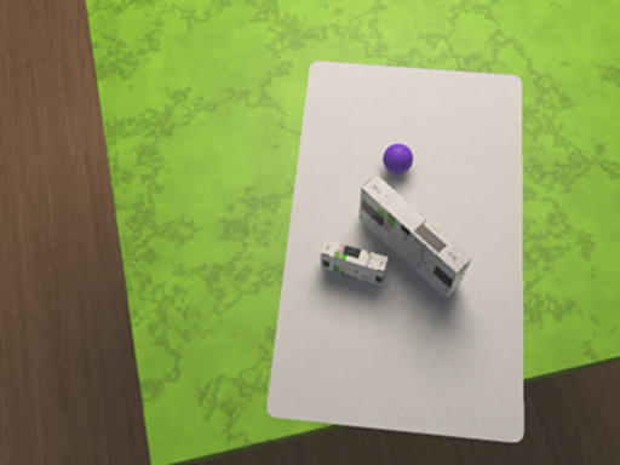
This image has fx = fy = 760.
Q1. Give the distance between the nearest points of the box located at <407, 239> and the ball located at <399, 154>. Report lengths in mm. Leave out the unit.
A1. 51

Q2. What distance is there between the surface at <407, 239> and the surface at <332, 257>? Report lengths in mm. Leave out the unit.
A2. 98

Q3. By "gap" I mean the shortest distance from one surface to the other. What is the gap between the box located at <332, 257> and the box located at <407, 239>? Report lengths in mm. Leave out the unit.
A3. 29

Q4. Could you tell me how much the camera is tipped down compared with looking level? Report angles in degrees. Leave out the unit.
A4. 67

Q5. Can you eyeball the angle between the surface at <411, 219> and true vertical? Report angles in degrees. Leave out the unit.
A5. 89

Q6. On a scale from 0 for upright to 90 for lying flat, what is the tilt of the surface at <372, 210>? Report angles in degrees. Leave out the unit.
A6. 0

